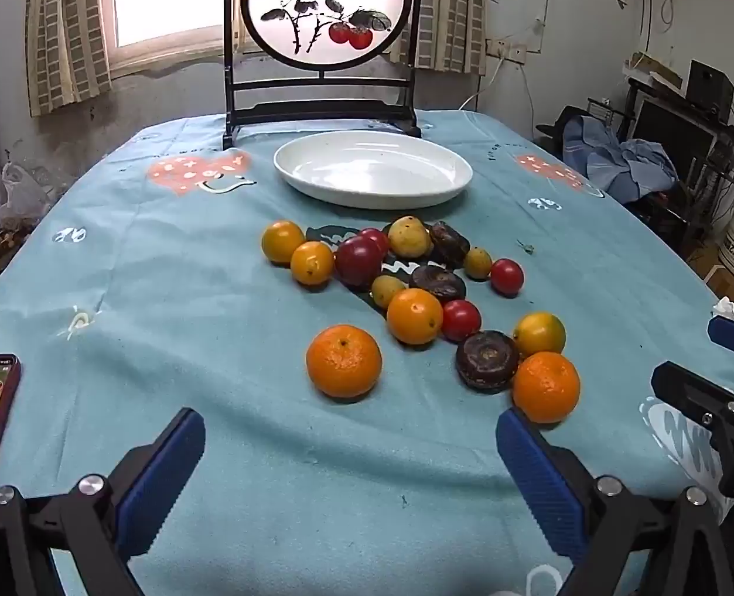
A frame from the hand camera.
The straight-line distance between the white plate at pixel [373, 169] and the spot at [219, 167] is 0.223 m.
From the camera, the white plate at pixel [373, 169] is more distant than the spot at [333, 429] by 0.300 m.
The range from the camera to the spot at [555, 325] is 0.229 m.
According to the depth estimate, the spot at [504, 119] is 1.304 m from the camera.
